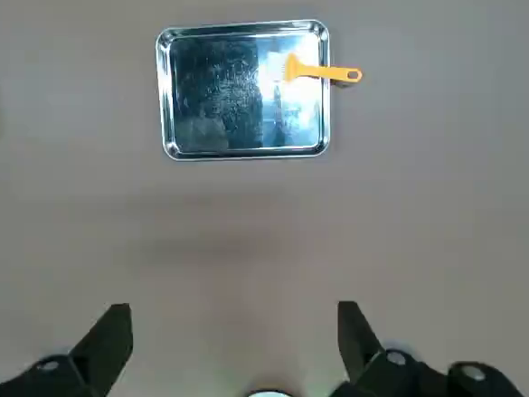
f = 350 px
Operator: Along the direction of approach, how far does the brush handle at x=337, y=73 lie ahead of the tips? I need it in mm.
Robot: Around 387 mm forward.
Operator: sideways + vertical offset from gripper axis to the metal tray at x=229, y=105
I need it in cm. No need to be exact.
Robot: In the gripper's frame, pointing the fingers straight at the metal tray at x=229, y=105 calls for a shift of 4 cm to the left and 13 cm up.
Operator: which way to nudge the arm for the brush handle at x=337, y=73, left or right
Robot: I'm going with right.
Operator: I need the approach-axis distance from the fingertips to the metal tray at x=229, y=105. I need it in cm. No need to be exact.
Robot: The metal tray at x=229, y=105: 42 cm.
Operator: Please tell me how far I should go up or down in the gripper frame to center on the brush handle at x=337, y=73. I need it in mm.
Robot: The up/down move of the end effector in its own frame that lines it up with the brush handle at x=337, y=73 is 171 mm up.
